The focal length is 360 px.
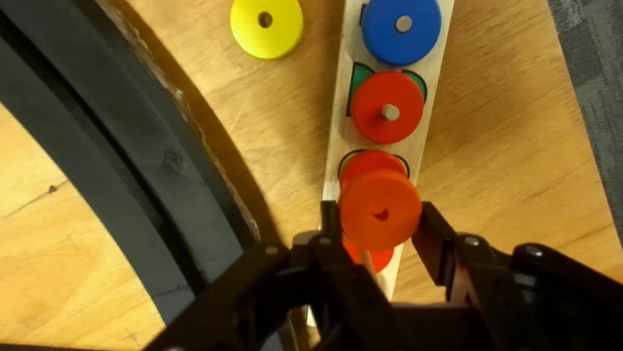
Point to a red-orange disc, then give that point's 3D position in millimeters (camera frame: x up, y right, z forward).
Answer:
(374, 129), at (25, 32, 185)

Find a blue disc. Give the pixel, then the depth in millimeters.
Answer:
(402, 31), 167 millimeters

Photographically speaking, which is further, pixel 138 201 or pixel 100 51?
pixel 138 201

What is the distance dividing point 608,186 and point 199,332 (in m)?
1.471

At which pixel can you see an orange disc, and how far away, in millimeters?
(380,195), 156 millimeters

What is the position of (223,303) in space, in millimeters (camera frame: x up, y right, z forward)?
(-33, -23, 93)

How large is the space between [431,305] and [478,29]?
0.529 ft

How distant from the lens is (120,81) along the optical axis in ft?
0.531

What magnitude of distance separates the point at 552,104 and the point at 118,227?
9.93 inches

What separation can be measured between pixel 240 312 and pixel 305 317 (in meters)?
0.169

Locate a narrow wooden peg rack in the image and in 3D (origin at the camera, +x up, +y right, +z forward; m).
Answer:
(340, 134), at (0.024, 0.015, 0.197)

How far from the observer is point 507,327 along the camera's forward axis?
78 mm

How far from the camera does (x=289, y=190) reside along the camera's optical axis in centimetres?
22.2

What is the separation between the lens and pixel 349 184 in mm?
160

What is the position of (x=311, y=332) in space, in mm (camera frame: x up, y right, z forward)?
(-110, -1, 254)

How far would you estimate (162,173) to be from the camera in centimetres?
17.4

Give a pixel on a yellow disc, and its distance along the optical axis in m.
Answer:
(266,29), 0.181 m

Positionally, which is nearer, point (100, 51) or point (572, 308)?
point (572, 308)

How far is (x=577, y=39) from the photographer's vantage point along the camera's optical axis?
102.4 cm

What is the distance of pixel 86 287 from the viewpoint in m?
0.242

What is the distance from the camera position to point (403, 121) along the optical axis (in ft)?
0.599

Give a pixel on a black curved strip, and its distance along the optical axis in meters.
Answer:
(160, 146), 0.170 meters

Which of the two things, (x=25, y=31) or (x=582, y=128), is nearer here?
(x=25, y=31)
